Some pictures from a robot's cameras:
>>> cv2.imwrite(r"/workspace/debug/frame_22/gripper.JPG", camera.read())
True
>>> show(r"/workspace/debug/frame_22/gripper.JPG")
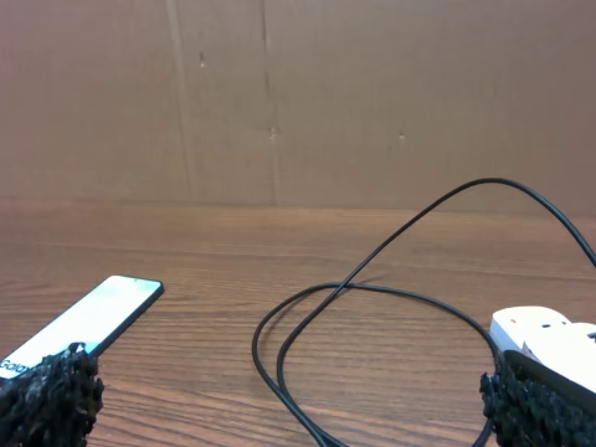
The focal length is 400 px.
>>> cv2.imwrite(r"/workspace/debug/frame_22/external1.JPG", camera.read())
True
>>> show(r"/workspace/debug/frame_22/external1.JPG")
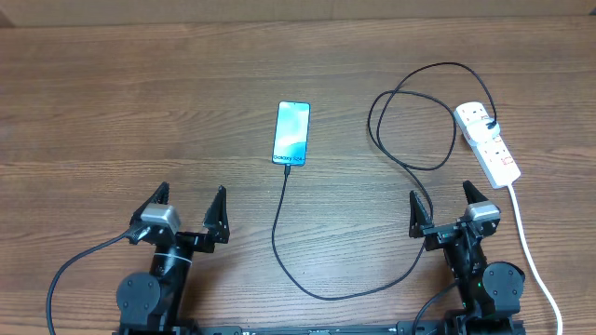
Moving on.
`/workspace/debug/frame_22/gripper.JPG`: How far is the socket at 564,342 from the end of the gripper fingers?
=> 263 millimetres
